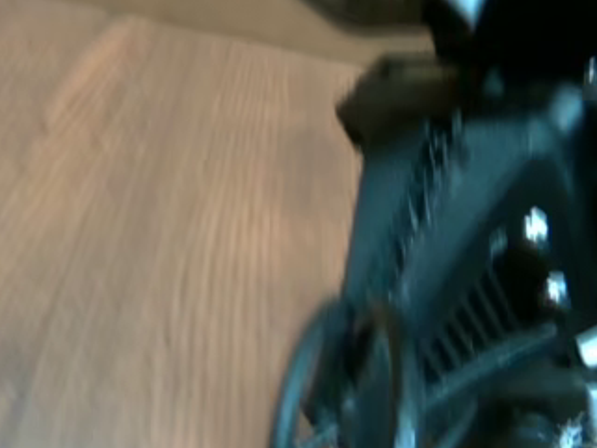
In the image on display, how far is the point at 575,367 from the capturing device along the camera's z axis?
1.027ft

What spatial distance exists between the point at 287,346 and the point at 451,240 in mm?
377

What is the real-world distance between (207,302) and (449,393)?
15.04 inches

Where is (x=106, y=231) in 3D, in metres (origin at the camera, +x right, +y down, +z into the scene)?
(-0.171, 0.007, 0.532)

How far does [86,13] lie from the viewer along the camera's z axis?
0.768 m

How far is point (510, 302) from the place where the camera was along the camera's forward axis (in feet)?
0.471

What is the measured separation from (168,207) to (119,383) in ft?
0.624

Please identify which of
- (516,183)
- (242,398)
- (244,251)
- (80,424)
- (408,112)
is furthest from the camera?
(244,251)

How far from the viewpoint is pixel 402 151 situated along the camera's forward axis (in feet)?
0.499

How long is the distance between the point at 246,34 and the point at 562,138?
715 millimetres

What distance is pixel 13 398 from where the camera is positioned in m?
0.407

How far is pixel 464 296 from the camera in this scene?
135 millimetres

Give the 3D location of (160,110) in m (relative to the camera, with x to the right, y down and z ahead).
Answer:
(-0.152, -0.124, 0.668)

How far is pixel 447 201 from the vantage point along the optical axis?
134mm

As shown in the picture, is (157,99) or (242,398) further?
(157,99)

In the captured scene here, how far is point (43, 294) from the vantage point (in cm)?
47.1

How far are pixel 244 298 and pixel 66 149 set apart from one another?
24.1cm

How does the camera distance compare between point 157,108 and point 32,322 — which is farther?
point 157,108

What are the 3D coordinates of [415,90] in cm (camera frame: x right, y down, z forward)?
(3.1, -3.5, 16.5)

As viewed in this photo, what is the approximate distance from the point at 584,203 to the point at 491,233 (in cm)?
2.6

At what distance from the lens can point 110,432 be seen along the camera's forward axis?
407mm

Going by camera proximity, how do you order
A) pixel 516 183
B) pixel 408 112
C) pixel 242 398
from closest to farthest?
pixel 516 183, pixel 408 112, pixel 242 398

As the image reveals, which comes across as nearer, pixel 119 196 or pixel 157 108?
pixel 119 196
